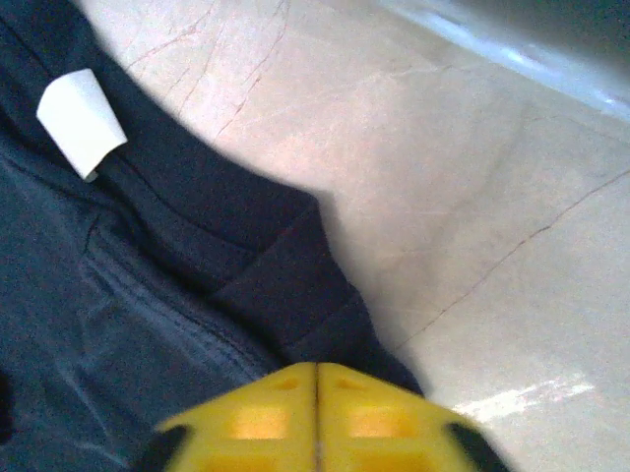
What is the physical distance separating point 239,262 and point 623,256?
88 millimetres

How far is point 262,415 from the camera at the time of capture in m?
0.071

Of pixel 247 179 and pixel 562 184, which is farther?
pixel 247 179

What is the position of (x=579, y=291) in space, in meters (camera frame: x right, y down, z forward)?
(0.059, 0.012, 0.084)

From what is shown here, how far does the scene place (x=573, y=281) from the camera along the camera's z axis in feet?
0.274

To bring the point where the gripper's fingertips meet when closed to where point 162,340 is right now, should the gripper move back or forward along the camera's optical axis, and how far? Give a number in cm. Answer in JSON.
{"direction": "forward", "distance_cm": 2.4}

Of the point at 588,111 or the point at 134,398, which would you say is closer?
the point at 588,111

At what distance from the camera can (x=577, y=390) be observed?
9.0 centimetres

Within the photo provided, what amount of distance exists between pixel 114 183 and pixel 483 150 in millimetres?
101

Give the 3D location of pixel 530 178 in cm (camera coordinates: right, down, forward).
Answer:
(4.6, -1.2, 8.1)

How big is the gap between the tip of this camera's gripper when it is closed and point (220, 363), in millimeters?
31

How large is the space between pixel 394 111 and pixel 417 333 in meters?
0.055

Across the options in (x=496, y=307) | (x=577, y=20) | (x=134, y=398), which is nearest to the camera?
(x=577, y=20)

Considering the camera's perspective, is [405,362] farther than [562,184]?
Yes

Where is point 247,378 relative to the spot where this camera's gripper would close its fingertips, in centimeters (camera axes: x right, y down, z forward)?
(-1.8, 0.3, 1.1)

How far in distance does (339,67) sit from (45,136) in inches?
3.76

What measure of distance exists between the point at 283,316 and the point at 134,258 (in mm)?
47

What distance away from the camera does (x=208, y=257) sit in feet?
0.350

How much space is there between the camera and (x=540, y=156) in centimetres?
7.9

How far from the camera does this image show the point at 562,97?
7.5 centimetres

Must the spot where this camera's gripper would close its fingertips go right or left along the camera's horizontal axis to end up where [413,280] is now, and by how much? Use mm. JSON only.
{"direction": "right", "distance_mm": 24}

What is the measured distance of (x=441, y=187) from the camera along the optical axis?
0.087 metres

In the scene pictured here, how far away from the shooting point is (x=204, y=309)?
4.20 inches

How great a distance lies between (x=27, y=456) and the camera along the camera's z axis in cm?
16.1

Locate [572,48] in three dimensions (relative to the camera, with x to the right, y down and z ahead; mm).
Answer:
(49, -36, 72)

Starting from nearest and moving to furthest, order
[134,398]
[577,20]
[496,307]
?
[577,20] → [496,307] → [134,398]

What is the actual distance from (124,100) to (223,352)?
7.6 centimetres
